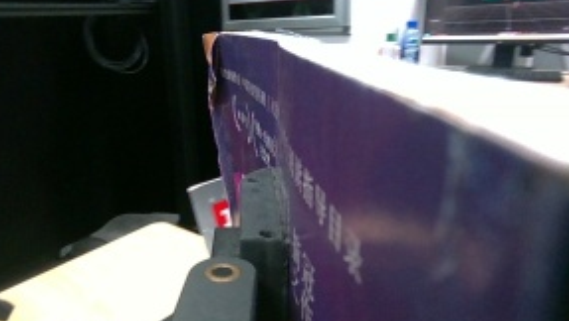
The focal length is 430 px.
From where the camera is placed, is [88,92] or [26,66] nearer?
[26,66]

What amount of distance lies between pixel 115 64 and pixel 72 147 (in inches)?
14.46

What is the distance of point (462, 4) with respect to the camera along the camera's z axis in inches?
67.82

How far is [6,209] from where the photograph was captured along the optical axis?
4.815 feet

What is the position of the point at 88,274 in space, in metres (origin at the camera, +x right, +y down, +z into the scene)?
(-0.315, 0.183, 0.662)

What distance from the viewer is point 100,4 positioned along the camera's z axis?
1.492 m

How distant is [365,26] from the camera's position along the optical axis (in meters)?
1.599

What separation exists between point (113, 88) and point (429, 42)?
130.4 centimetres

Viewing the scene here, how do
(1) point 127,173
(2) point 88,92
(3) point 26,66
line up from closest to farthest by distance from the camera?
(3) point 26,66
(2) point 88,92
(1) point 127,173

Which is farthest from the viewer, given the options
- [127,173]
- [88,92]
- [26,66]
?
[127,173]

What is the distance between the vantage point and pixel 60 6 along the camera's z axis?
1375mm

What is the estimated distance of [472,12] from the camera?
171.2 centimetres

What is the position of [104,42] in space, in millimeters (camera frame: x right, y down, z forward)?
(-696, -454, 1626)

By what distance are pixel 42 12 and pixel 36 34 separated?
11.8cm

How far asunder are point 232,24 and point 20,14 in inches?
33.84

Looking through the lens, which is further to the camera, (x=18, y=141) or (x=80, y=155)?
(x=80, y=155)

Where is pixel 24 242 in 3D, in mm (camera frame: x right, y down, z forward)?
(-988, 313, 1555)

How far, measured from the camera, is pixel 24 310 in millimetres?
575

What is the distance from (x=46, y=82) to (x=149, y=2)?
493 mm

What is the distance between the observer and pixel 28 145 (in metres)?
1.479

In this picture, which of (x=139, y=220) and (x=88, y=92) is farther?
(x=139, y=220)

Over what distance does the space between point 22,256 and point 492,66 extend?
1993 millimetres

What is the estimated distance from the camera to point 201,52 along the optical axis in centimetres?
170.8
